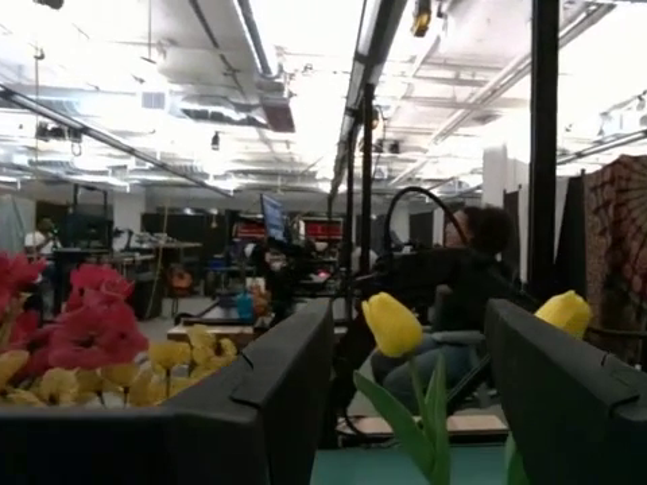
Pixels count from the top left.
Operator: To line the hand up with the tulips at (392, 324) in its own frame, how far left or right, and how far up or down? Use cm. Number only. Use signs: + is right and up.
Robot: 0.1, -9.2
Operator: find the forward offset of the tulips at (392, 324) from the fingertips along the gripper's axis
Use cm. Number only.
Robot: 15.8
